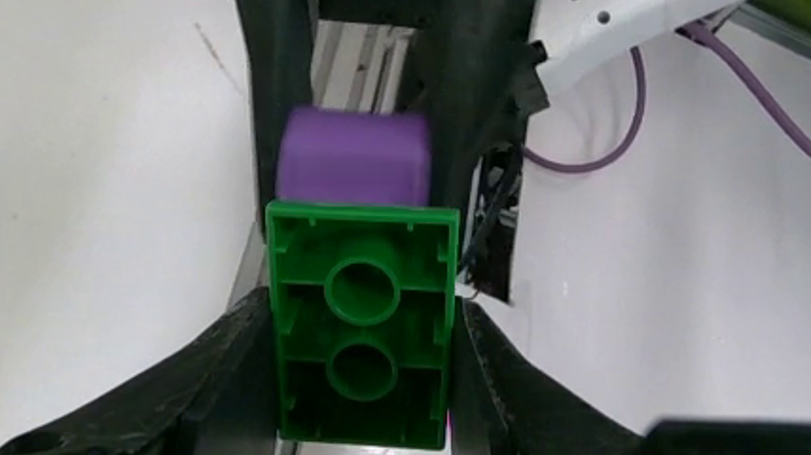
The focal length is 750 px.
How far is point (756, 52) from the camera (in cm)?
79.2
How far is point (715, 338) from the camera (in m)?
0.61
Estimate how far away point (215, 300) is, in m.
0.47
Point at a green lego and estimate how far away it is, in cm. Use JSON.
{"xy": [362, 273], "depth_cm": 13.3}
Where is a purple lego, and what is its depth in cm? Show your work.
Location: (342, 156)
Opposite edges: (280, 152), (430, 162)
Size in pixels = √((430 - 280)² + (162 - 152)²) = 150 px
Actual size ≈ 3.1 cm
Distance = focal length · actual size / size in pixels = 750 · 3.1 / 150 = 15.5 cm
